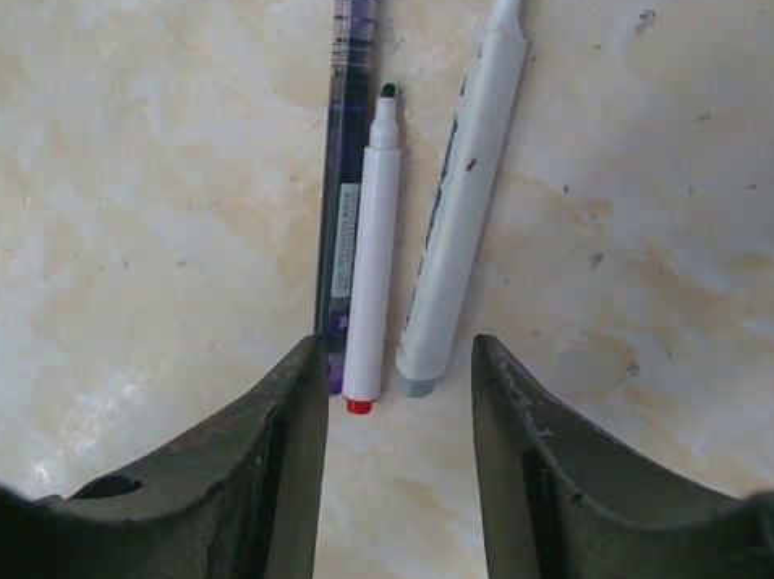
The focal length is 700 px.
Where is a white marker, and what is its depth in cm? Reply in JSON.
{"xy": [493, 75], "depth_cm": 15.6}
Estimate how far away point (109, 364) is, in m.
0.213
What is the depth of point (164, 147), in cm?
19.2
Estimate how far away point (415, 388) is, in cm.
18.1
